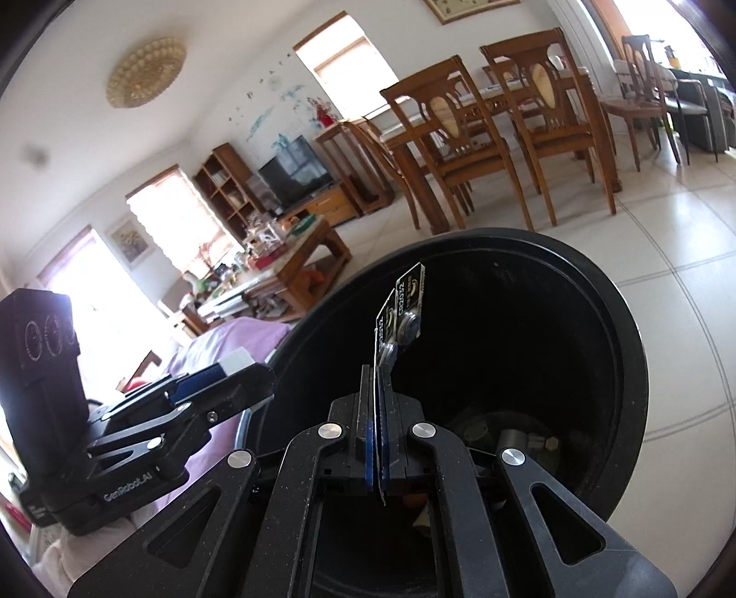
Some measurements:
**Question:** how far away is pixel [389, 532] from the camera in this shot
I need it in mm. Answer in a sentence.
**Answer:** Pixel [389, 532] has a depth from the camera of 234 millimetres.

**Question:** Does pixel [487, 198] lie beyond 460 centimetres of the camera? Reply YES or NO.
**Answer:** NO

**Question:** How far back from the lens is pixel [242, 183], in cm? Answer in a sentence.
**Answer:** The camera is separated from pixel [242, 183] by 359.4 centimetres.

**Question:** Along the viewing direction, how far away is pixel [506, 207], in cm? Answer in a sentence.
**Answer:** The camera is separated from pixel [506, 207] by 167.5 centimetres.

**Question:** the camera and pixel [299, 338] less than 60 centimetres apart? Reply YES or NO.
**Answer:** YES

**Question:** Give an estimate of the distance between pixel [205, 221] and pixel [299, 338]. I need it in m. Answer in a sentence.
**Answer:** Pixel [299, 338] lies at a distance from pixel [205, 221] of about 4.556 metres.

